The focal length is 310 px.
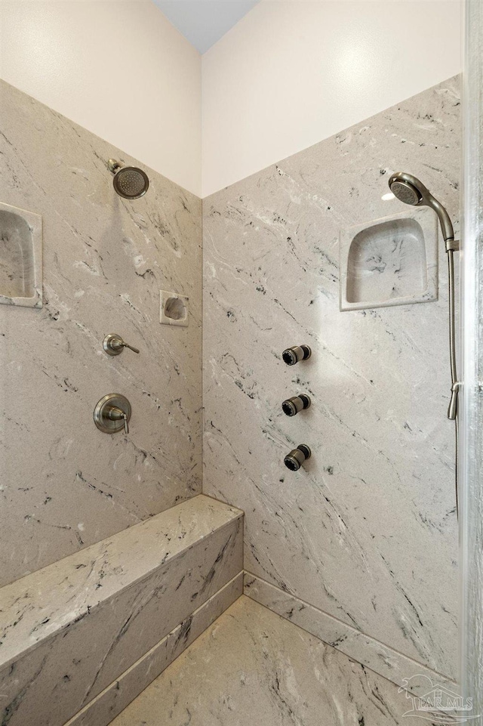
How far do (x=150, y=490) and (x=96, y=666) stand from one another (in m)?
0.56

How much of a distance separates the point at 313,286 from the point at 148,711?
1.53 metres

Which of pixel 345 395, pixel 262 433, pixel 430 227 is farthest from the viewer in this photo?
pixel 262 433

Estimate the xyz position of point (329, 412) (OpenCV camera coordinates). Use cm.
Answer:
(34, 19, 119)

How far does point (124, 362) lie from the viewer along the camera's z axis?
4.21 feet

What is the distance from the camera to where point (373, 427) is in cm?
109

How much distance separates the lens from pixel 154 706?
98 cm

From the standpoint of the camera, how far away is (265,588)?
1376 millimetres

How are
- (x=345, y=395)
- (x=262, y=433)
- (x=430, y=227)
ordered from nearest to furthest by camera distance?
(x=430, y=227) < (x=345, y=395) < (x=262, y=433)

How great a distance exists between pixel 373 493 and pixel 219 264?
3.93ft

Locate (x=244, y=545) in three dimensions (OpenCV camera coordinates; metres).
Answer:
(0.02, 0.85, 1.45)

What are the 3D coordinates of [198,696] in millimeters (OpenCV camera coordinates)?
(-141, 1080, 1006)

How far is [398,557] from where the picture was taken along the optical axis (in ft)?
3.39

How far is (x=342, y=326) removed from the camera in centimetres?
116

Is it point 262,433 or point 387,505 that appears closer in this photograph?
point 387,505

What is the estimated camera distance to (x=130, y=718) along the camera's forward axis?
0.95 m

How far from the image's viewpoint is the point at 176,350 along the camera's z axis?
149cm

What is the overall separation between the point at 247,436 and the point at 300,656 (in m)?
0.82

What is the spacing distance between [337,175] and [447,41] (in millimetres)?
439

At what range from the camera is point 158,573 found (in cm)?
107

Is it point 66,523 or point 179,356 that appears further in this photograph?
point 179,356

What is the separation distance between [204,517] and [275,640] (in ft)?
1.71
